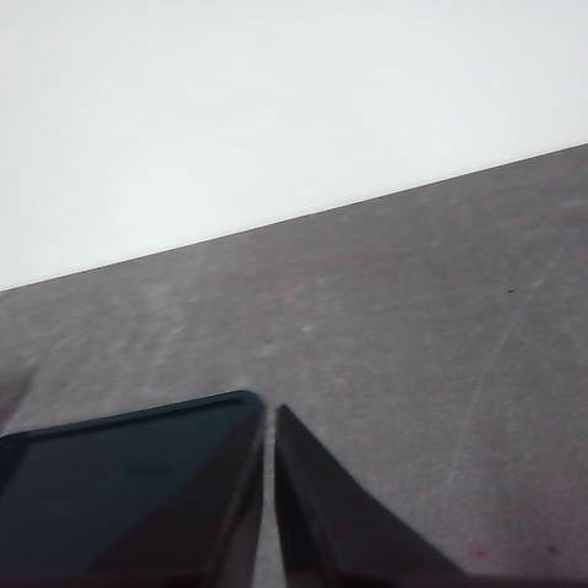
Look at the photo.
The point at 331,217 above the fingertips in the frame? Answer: Yes.
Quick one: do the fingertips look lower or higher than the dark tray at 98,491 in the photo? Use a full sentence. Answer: The fingertips are higher in the photo.
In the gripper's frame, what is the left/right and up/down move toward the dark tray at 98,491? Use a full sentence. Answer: Move the gripper 12.8 centimetres to the left and 22.3 centimetres down.
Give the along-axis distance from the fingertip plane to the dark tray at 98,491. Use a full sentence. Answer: The approach depth from the fingertips to the dark tray at 98,491 is about 23.6 centimetres.
